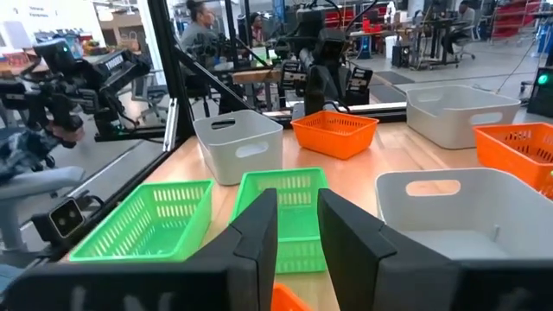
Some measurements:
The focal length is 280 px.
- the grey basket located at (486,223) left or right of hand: right
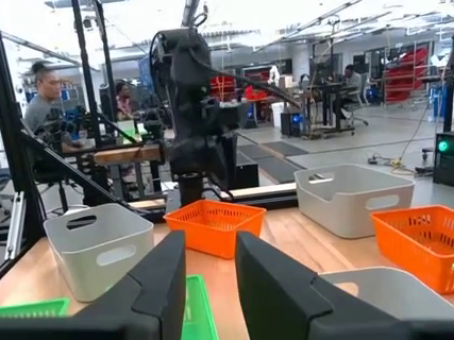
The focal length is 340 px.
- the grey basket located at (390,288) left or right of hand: right
